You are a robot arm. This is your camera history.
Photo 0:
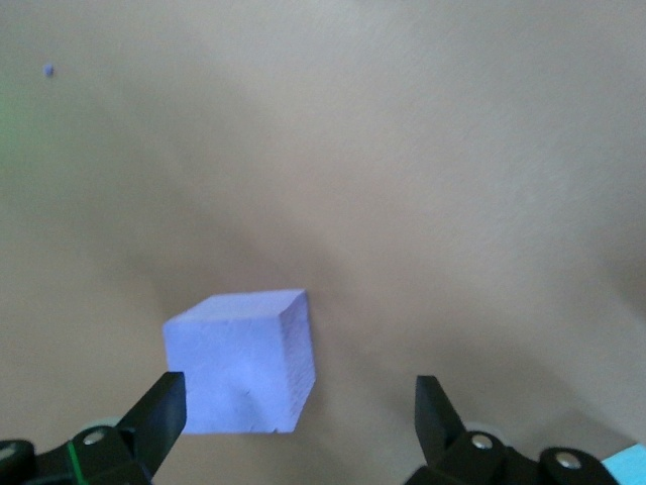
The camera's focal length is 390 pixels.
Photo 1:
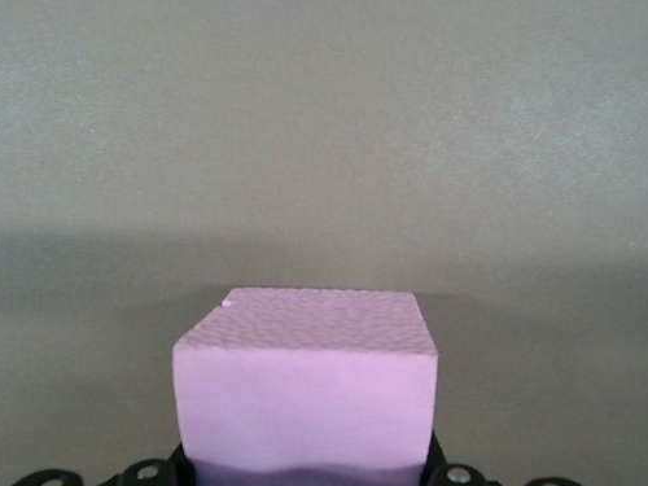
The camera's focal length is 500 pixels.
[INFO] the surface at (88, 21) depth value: 18.8 centimeters
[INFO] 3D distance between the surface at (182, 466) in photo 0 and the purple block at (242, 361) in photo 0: 14.5 centimeters
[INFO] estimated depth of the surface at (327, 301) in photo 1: 16.4 centimeters
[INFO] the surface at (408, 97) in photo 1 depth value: 18.7 centimeters
